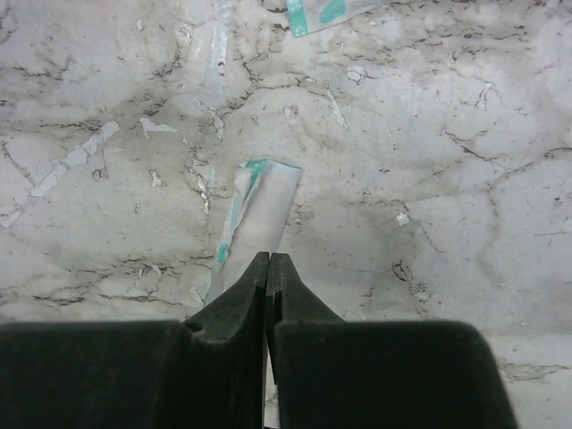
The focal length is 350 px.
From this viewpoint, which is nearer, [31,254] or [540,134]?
[540,134]

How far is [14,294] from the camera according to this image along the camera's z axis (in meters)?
0.20

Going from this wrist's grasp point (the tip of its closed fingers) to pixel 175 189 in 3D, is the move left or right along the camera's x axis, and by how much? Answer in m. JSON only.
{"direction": "left", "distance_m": 0.050}

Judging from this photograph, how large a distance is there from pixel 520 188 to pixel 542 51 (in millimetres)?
60

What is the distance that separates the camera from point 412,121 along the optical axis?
162 mm

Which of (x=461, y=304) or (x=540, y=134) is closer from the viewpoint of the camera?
(x=540, y=134)

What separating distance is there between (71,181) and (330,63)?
14.2 cm

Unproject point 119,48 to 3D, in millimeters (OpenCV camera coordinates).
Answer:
(-77, -76, 159)

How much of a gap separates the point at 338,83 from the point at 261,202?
67mm

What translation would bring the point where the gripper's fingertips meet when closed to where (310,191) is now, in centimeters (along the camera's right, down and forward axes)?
(1.8, -3.0, 2.6)

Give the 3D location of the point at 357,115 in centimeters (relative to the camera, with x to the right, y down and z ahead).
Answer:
(3.2, -4.6, 16.3)

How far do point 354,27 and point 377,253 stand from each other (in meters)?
0.11

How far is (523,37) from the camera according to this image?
0.15 meters

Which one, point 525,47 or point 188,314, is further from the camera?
point 188,314

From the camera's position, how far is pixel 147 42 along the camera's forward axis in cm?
15.8

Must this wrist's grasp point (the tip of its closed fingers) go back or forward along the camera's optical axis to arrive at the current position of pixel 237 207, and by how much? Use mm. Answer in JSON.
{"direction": "forward", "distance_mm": 30}

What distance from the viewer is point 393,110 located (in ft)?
0.53

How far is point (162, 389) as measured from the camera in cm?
3.0

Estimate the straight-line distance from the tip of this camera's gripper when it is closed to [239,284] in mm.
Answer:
44

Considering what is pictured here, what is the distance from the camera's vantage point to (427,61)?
0.504 feet

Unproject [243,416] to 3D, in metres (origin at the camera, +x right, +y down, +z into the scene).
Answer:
(-0.008, 0.038, 0.066)

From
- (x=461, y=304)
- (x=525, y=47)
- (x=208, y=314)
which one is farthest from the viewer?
(x=461, y=304)

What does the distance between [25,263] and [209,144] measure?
129 mm

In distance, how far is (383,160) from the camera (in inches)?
6.62

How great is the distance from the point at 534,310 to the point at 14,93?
288 millimetres

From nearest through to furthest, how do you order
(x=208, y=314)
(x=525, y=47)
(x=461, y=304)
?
1. (x=208, y=314)
2. (x=525, y=47)
3. (x=461, y=304)

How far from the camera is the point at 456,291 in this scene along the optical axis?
187mm
